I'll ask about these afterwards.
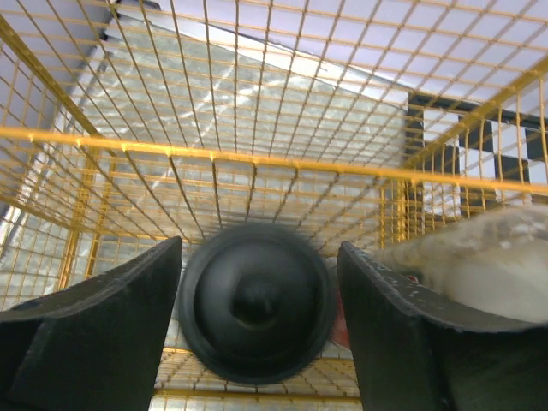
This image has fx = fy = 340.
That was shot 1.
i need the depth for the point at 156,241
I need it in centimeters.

28.9 centimeters

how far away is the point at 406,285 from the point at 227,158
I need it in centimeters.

6.5 centimeters

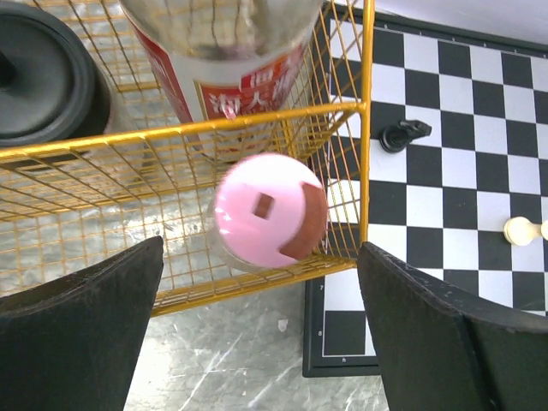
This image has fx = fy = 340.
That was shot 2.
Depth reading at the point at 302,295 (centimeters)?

28.4 centimeters

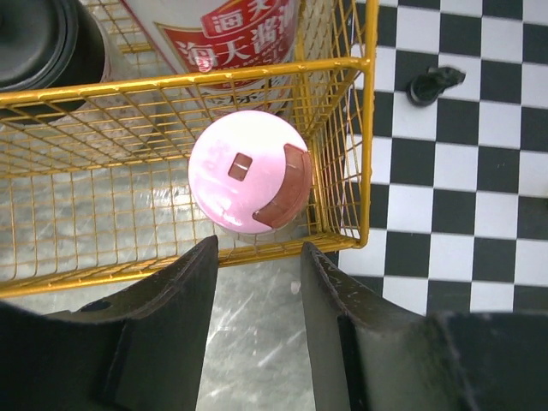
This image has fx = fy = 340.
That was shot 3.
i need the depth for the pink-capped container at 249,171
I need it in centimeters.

12.8 centimeters

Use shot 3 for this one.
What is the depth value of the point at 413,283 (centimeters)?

25.7 centimeters

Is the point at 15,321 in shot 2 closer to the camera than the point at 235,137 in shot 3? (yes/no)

Yes

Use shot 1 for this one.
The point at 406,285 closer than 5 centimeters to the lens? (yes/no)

No

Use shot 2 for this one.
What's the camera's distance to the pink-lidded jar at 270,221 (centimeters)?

11.8 centimeters

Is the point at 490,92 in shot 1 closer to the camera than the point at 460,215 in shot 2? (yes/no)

No

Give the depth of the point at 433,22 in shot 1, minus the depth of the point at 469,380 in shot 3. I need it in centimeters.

26.3 centimeters

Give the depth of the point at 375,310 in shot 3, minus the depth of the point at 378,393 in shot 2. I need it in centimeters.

-21.3 centimeters

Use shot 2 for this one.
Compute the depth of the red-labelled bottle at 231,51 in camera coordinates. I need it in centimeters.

10.3 centimeters

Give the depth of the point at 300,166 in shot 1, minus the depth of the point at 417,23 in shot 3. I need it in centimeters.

-16.0 centimeters

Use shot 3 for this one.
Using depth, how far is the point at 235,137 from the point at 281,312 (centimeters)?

18.0 centimeters

